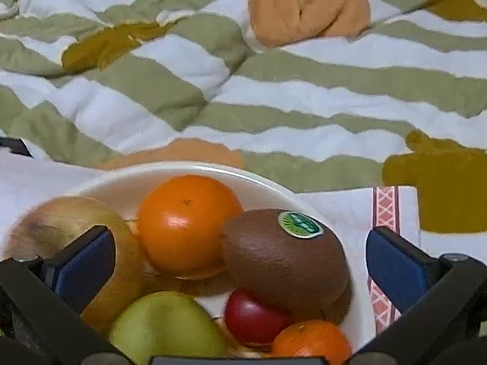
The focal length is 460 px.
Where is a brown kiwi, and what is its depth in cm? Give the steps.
Position in the image: (283, 255)
Edges: (226, 266), (344, 252)
Span in pixels = √((344 − 226)² + (266 − 252)²) = 119 px
Physical span ≈ 5.4 cm
Distance = focal length × physical span ÷ span in pixels = 460 × 5.4 ÷ 119 = 20.9 cm
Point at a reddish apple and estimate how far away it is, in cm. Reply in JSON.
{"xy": [253, 324], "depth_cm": 20.4}
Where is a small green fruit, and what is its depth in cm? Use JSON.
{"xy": [164, 324], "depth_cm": 17.5}
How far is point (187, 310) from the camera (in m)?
0.18
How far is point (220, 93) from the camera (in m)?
0.67
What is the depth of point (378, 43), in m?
0.72
